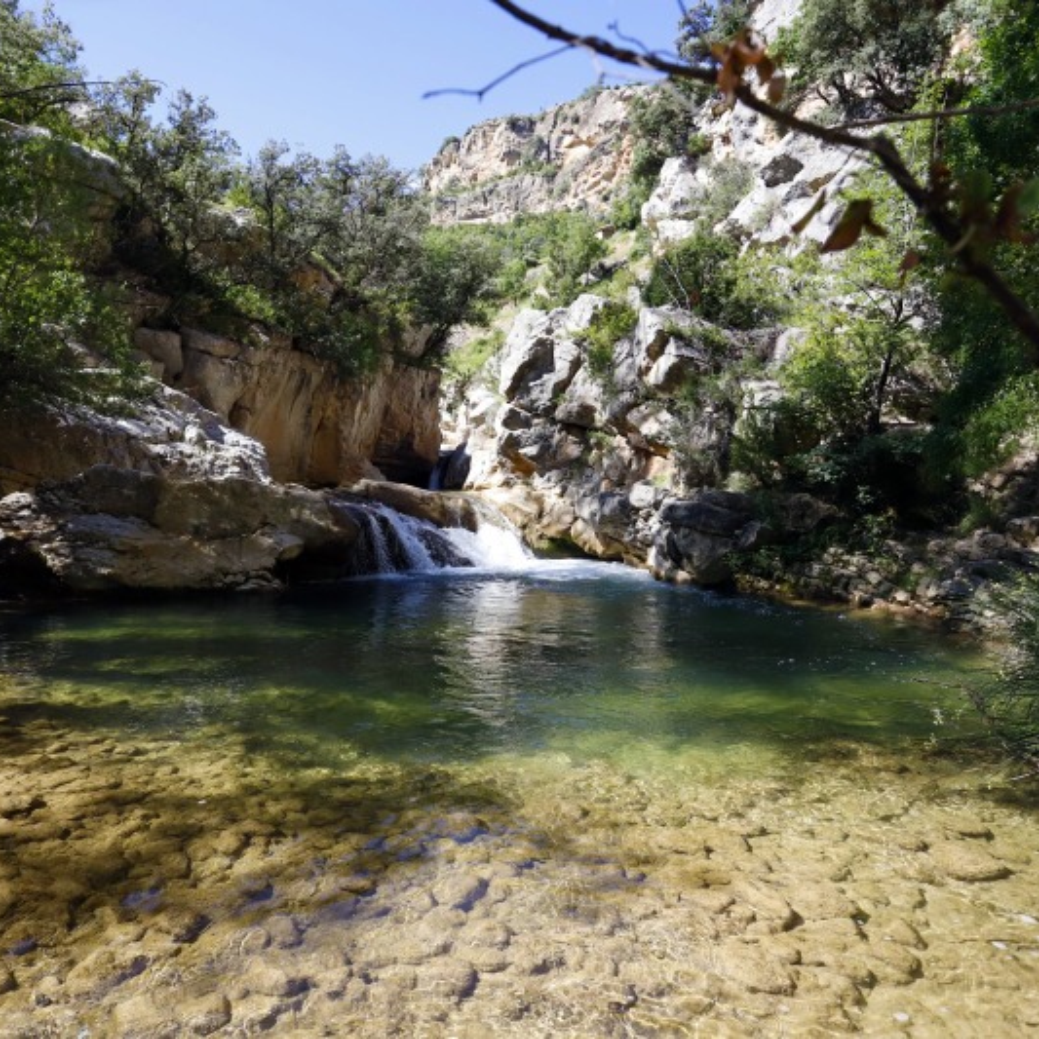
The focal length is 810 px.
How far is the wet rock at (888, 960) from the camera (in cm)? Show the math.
Edges: (866, 963), (922, 963)
True size ≈ 25.4 cm
Apparent size = 922 - 866 = 56 px
Distance from the camera = focal length · true size / apparent size = 810 · 25.4 / 56 = 367.4 cm
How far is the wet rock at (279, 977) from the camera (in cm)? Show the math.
Edges: (243, 973), (309, 984)
True size ≈ 28.4 cm
Apparent size = √((309 - 243)² + (984 - 973)²) = 67 px
Distance from the camera = focal length · true size / apparent size = 810 · 28.4 / 67 = 343.3 cm
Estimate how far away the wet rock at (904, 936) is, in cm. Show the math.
Edges: (877, 929), (926, 943)
True size ≈ 24.3 cm
Apparent size = √((926 - 877)² + (943 - 929)²) = 51 px
Distance from the camera = focal length · true size / apparent size = 810 · 24.3 / 51 = 385.9 cm
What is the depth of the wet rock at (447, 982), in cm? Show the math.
Edges: (418, 979), (477, 979)
True size ≈ 25.7 cm
Apparent size = 477 - 418 = 59 px
Distance from the camera = focal length · true size / apparent size = 810 · 25.7 / 59 = 352.8 cm
